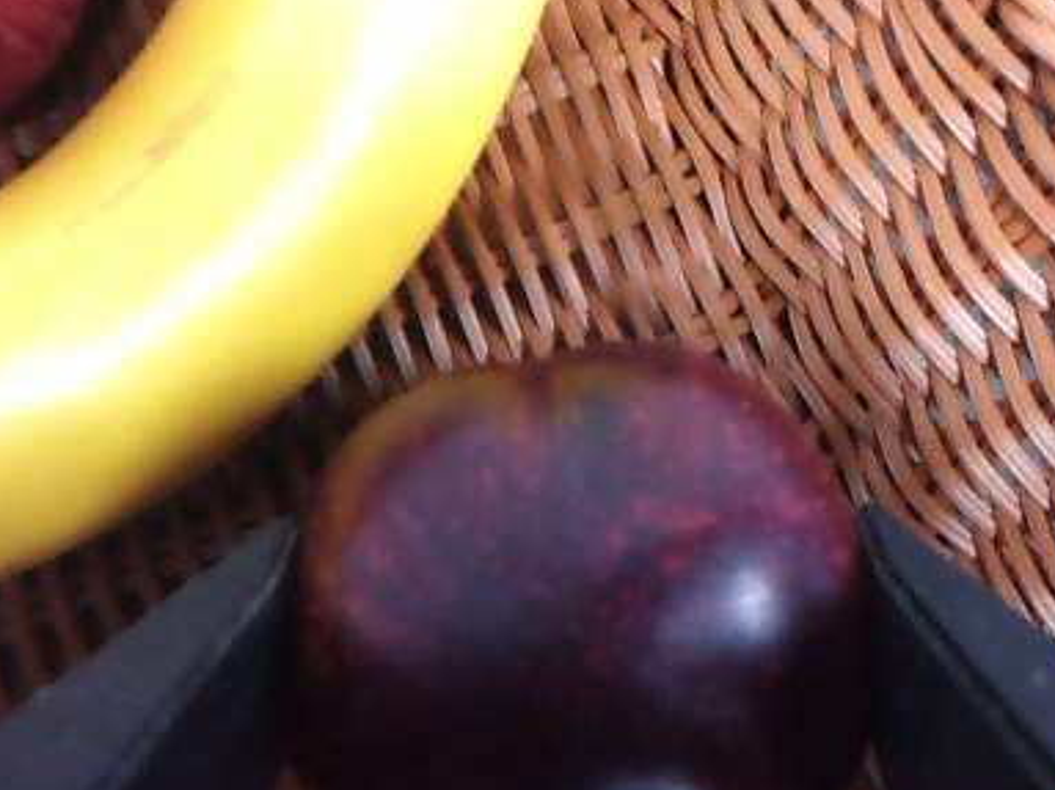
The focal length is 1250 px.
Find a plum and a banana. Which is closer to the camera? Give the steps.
Plum: at (582, 634), depth ≈ 9.4 cm
Banana: at (180, 166), depth ≈ 13.5 cm
Compare the depths: 9.4 < 13.5
Answer: plum
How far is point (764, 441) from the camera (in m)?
0.108
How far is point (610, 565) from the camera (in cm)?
9.6
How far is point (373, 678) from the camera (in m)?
0.097
